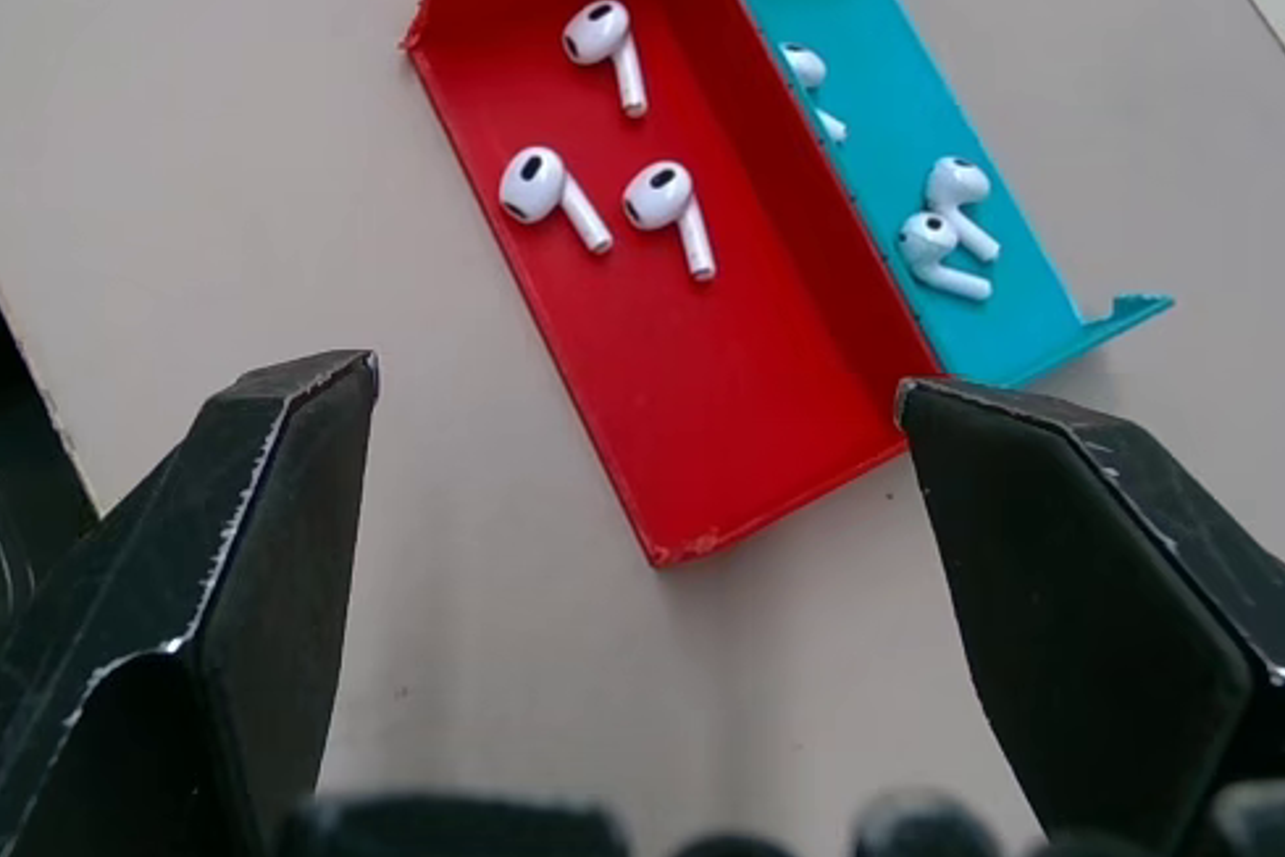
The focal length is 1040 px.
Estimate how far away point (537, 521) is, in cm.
23.6
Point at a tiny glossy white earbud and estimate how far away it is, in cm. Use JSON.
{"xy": [540, 185], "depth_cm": 24.8}
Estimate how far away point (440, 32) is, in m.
0.264
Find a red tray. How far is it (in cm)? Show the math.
Location: (731, 395)
Endpoints: (519, 281), (814, 141)
Apparent size = sqrt((814 - 519)**2 + (281 - 141)**2) = 327 px
True size ~ 8.1 cm
Depth = focal length * true size / apparent size = 1040 * 8.1 / 327 = 25.8 cm
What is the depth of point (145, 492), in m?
0.069
